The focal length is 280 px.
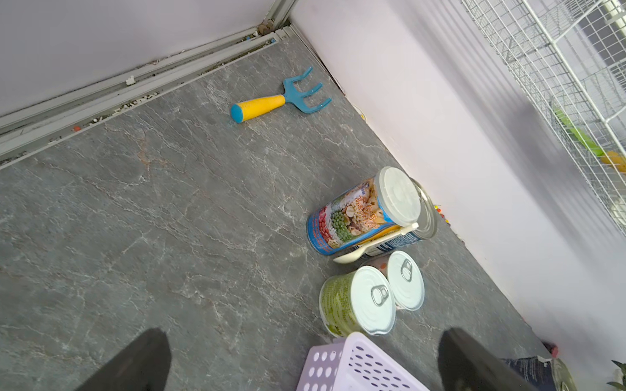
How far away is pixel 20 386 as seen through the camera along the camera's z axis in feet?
0.657

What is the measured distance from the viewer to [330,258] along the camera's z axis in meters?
0.422

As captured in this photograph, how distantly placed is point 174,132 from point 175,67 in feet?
0.514

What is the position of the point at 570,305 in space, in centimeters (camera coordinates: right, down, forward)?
(58.3, 23.3, 68.9)

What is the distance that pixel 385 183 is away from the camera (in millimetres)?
317

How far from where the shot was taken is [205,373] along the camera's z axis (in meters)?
0.274

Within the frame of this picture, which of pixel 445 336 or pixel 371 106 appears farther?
pixel 371 106

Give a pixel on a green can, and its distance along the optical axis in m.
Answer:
(355, 300), 0.345 m

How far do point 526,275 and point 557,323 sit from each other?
15.2cm

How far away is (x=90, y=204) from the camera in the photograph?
263 millimetres

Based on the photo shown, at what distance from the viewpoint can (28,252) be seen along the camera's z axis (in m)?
0.225

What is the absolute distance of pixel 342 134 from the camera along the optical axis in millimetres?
552

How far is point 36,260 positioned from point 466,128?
661mm

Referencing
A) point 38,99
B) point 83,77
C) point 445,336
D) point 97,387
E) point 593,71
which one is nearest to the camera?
point 97,387

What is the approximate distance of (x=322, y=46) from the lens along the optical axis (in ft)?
1.976

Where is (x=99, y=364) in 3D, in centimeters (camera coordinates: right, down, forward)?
(-17.5, 12.9, 23.0)

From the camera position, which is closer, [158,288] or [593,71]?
[158,288]

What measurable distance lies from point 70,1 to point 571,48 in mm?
649
